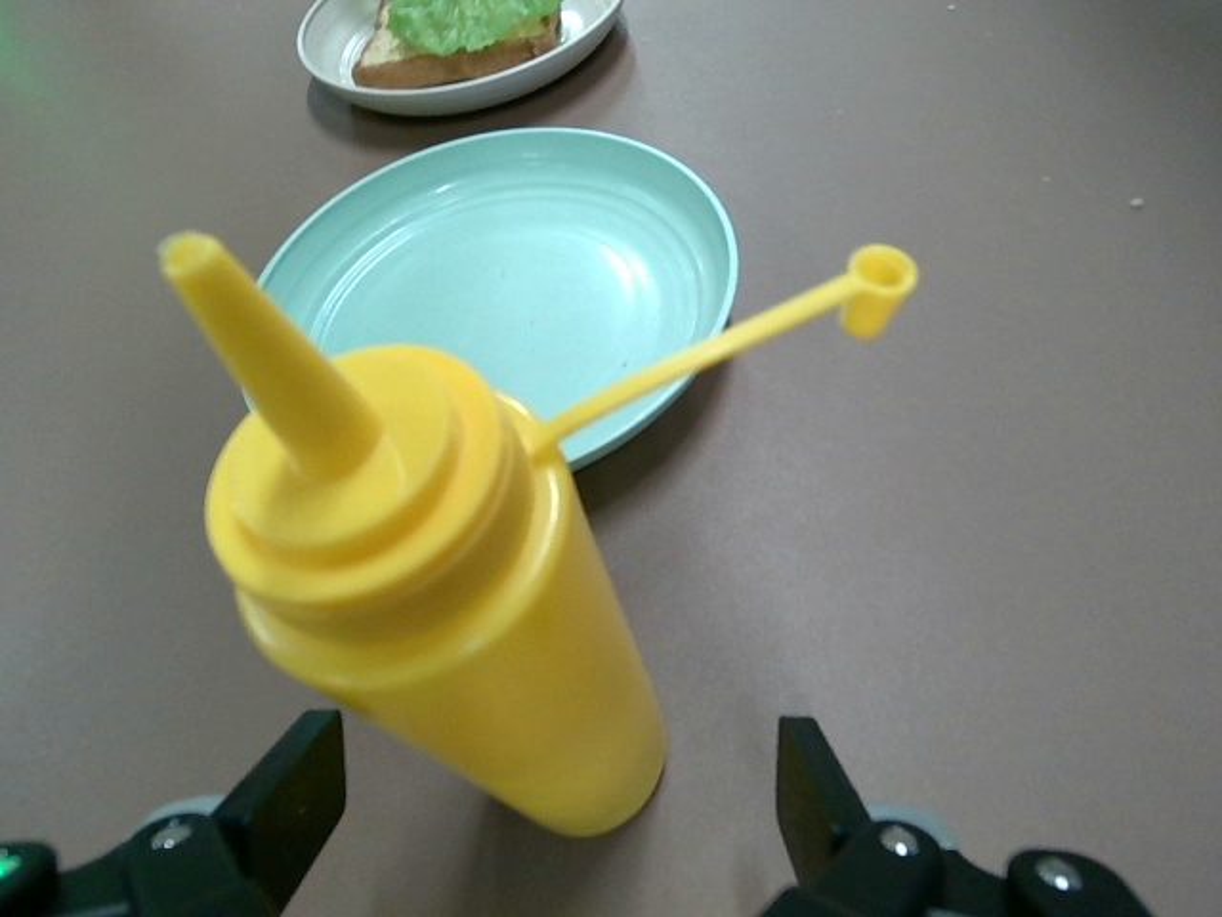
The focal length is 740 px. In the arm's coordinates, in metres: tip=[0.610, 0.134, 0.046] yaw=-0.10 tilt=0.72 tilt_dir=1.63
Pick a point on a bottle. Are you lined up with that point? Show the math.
Bottle: at (409, 558)
Going straight down, the gripper lands at: (567, 730)
Gap right in the picture: about 0.003 m
Gap up in the picture: about -0.006 m (as if seen from straight overhead; perspective puts the point's pixel above the landing spot)
Picture right, in the arm's axes = (cos(yaw), sin(yaw)) = (cos(-0.10), sin(-0.10)) = (0.995, -0.100)
Picture up, in the arm's axes = (-sin(yaw), cos(yaw)) = (0.100, 0.995)
Move = gap right * picture right + gap up * picture up = 0.003 * (0.995, -0.100) + (-0.006) * (0.100, 0.995) = (0.002, -0.006) m
Target = tip + move = (0.610, 0.134) + (0.002, -0.006) = (0.612, 0.128) m
Length of the move = sqrt(0.002^2 + (-0.006)^2) = 0.006 m
Lined up (within 0.02 m)? 0.006 < 0.02, so yes
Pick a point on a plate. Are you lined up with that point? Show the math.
Plate: at (558, 256)
Going straight down, the gripper lands at: (567, 730)
Gap right in the picture: about -0.017 m
Gap up in the picture: about 0.212 m
Picture right, in the arm's axes = (cos(yaw), sin(yaw)) = (cos(-0.10), sin(-0.10)) = (0.995, -0.100)
Picture up, in the arm's axes = (-sin(yaw), cos(yaw)) = (0.100, 0.995)
Move = gap right * picture right + gap up * picture up = -0.017 * (0.995, -0.100) + 0.212 * (0.100, 0.995) = (0.004, 0.213) m
Target = tip + move = (0.610, 0.134) + (0.004, 0.213) = (0.614, 0.347) m
Length of the move = sqrt(0.004^2 + 0.213^2) = 0.213 m
Lined up (within 0.02 m)? 0.213 >= 0.02, so no
